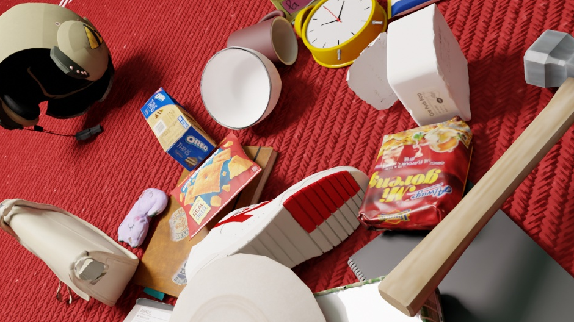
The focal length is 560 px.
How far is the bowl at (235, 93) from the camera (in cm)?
80.4
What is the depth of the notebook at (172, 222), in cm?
78.1
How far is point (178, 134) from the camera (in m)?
0.852
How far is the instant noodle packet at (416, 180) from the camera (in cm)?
58.3
